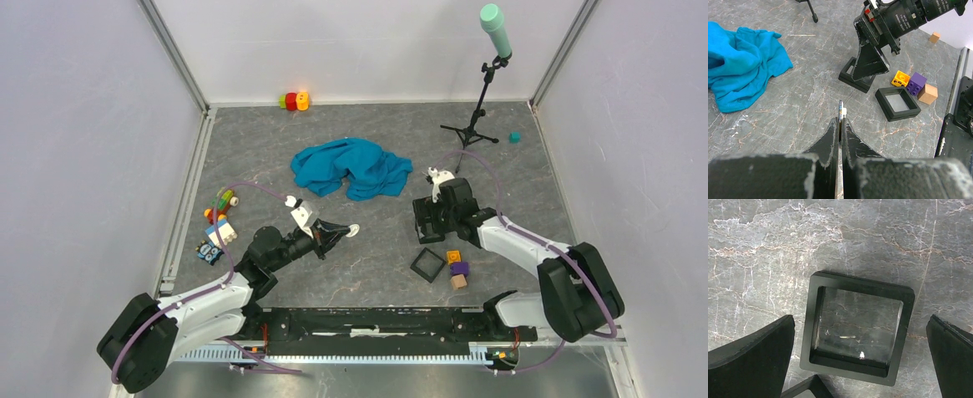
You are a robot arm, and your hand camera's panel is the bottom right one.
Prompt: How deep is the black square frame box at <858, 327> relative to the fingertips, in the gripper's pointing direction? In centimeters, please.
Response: 1.0 centimeters

